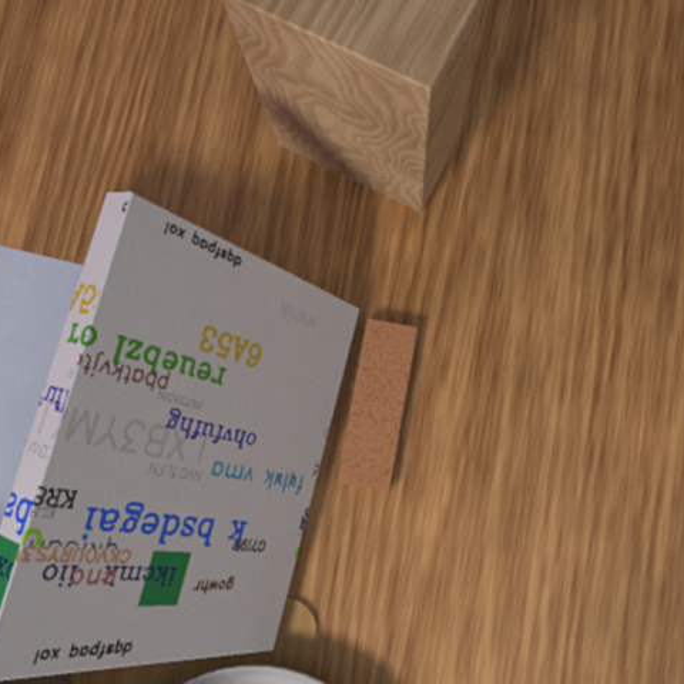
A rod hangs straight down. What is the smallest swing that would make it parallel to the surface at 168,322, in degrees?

roughly 34 deg

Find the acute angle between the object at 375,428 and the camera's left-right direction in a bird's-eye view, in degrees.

roughly 79 deg

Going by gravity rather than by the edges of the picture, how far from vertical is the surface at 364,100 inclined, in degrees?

roughly 0 deg

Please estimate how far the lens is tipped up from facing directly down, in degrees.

roughly 10 deg

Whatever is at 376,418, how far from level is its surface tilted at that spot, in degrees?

roughly 0 deg

